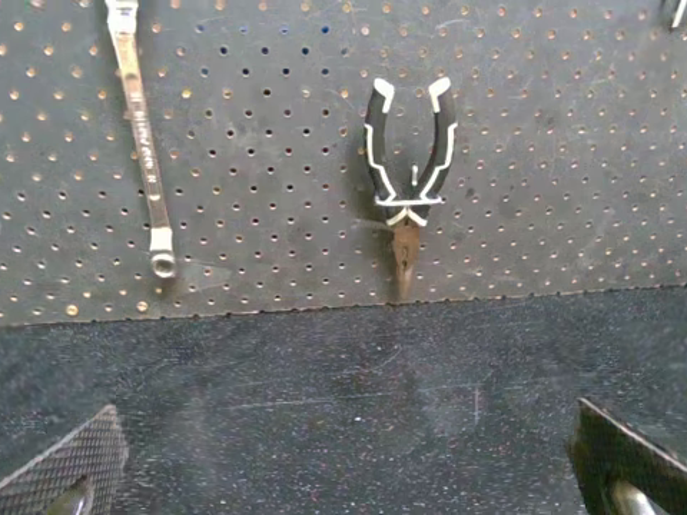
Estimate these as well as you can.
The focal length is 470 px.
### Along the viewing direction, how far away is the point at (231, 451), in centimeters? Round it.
Around 26 cm.

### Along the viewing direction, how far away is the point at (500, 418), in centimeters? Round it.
Around 29 cm.

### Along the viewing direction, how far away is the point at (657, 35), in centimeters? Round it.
Around 33 cm.

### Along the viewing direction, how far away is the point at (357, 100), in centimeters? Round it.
Around 32 cm.

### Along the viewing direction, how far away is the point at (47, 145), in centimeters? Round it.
Around 30 cm.

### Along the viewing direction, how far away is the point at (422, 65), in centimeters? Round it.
Around 31 cm.

